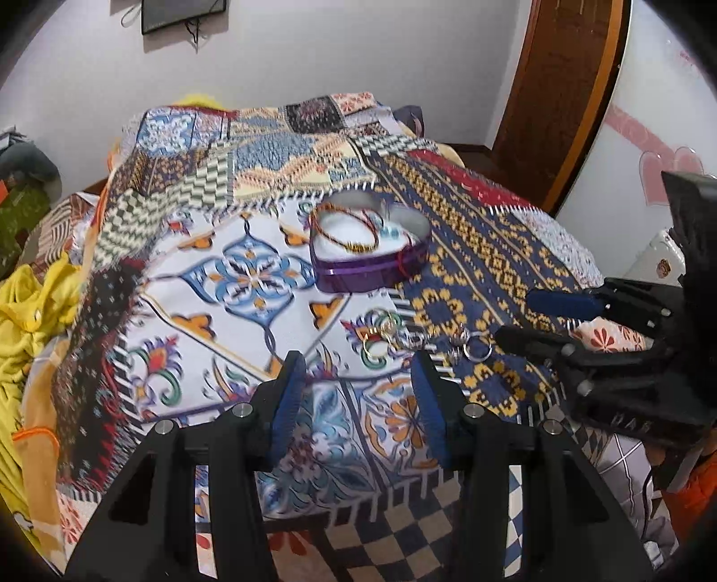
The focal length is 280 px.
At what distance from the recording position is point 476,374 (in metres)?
0.161

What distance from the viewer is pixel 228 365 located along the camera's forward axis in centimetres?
13.2

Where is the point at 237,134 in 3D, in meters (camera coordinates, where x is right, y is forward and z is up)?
(-0.266, 0.489, 0.336)

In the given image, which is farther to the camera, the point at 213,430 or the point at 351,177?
the point at 351,177

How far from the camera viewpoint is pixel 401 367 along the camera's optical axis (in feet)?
0.550

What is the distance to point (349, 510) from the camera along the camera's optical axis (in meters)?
0.093

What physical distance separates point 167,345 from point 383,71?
5.428 ft

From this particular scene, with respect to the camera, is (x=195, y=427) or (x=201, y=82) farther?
(x=201, y=82)

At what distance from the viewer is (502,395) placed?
148 mm

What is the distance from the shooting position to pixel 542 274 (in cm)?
21.7

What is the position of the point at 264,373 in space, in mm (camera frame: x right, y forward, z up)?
(-50, 134, -45)

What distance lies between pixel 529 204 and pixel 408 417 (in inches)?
13.46

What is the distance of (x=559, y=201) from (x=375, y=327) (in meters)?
1.231

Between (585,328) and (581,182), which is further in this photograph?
(581,182)

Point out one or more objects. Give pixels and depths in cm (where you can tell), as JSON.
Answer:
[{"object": "heart-shaped tin", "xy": [370, 264], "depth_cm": 19.1}, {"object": "patchwork bedspread", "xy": [215, 269], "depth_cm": 19.0}, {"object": "loose rings", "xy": [477, 347]}]

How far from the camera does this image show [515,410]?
139 millimetres

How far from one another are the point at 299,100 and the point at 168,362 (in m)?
1.477

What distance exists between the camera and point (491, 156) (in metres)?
1.859
